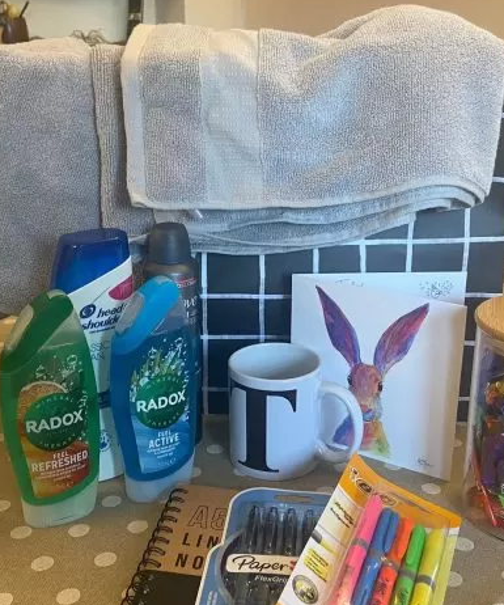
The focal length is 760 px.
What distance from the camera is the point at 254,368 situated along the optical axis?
0.70 m

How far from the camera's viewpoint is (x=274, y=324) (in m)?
0.74

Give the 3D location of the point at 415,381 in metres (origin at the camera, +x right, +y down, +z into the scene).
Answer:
(0.14, 0.07, 0.66)

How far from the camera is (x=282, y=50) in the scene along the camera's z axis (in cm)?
66

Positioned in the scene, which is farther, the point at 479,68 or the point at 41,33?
the point at 41,33

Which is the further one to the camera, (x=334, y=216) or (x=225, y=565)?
(x=334, y=216)

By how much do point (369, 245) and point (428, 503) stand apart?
0.24m

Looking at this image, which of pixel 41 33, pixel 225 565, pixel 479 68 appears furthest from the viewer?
pixel 41 33

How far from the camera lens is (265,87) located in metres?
0.64

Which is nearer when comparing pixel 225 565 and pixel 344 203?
pixel 225 565

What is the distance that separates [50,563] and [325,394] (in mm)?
259

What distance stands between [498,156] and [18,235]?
1.43 feet

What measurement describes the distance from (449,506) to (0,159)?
1.60 feet

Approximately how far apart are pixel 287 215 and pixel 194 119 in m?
0.11

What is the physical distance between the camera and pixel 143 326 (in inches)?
23.2

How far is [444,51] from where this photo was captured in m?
0.62

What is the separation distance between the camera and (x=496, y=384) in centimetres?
57

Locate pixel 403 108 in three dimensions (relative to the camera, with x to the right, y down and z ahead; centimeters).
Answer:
(13, -16, 63)

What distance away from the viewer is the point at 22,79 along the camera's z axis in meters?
0.66

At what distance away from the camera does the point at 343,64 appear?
0.63 m

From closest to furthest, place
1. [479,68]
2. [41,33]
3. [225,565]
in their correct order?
1. [225,565]
2. [479,68]
3. [41,33]

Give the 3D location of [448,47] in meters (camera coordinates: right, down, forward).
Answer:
(0.16, -0.21, 0.63)

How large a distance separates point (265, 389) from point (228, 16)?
1.73 meters
